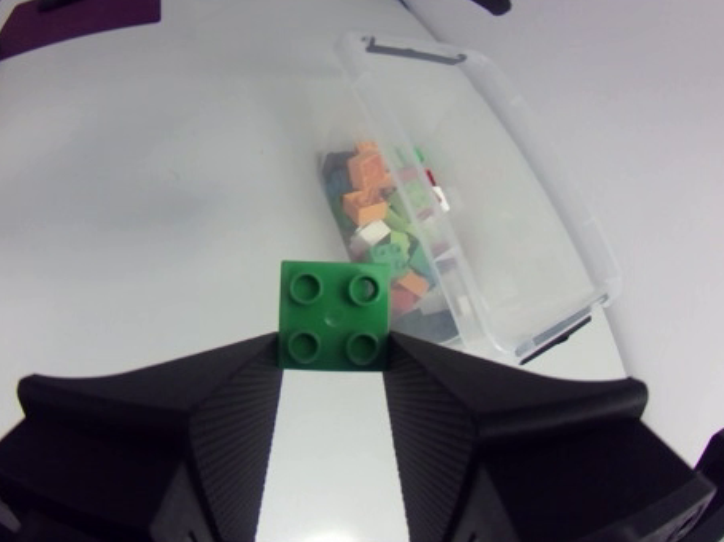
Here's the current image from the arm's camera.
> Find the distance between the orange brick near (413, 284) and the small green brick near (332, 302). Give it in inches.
6.6 inches.
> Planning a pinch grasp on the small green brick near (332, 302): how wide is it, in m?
0.030 metres.
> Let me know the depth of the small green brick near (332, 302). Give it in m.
0.098 metres.
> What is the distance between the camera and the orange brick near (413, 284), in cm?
25.6 centimetres.
